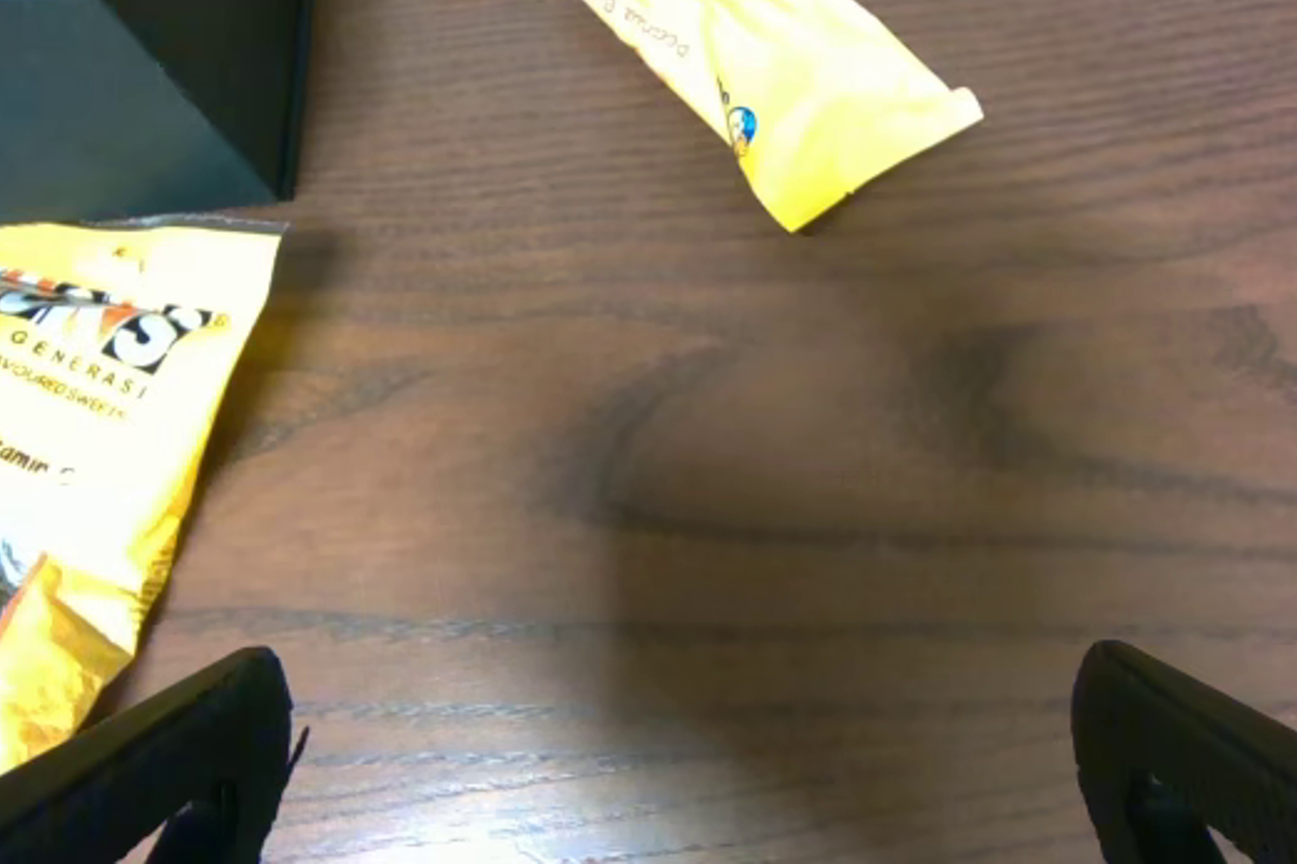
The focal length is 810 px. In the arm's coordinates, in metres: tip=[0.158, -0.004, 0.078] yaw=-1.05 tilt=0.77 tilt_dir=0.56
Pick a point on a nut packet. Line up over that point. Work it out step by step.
Nut packet: at (28, 466)
Where the gripper would land: (686, 704)
Gap right in the image ≈ -0.143 m
Gap up in the image ≈ 0.048 m
Image right, in the arm's axes = (cos(yaw), sin(yaw)) = (cos(-1.05), sin(-1.05)) = (0.498, -0.867)
Image up, in the arm's axes = (-sin(yaw), cos(yaw)) = (0.867, 0.498)
Move = gap right * image right + gap up * image up = -0.143 * (0.498, -0.867) + 0.048 * (0.867, 0.498) = (-0.030, 0.148) m
New position = tip + move = (0.158, -0.004) + (-0.030, 0.148) = (0.128, 0.144) m
Length of the move = sqrt((-0.030)^2 + 0.148^2) = 0.151 m
Lined up to begin with (within 0.02 m)? 0.151 >= 0.02, so no
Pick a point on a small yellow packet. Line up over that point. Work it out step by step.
Small yellow packet: at (777, 80)
Where the gripper would land: (686, 704)
Gap right in the image ≈ 0.024 m
Gap up in the image ≈ 0.144 m
Image right, in the arm's axes = (cos(yaw), sin(yaw)) = (cos(-1.05), sin(-1.05)) = (0.498, -0.867)
Image up, in the arm's axes = (-sin(yaw), cos(yaw)) = (0.867, 0.498)
Move = gap right * image right + gap up * image up = 0.024 * (0.498, -0.867) + 0.144 * (0.867, 0.498) = (0.137, 0.051) m
New position = tip + move = (0.158, -0.004) + (0.137, 0.051) = (0.295, 0.047) m
Length of the move = sqrt(0.137^2 + 0.051^2) = 0.146 m
Lined up to begin with (within 0.02 m)? 0.146 >= 0.02, so no
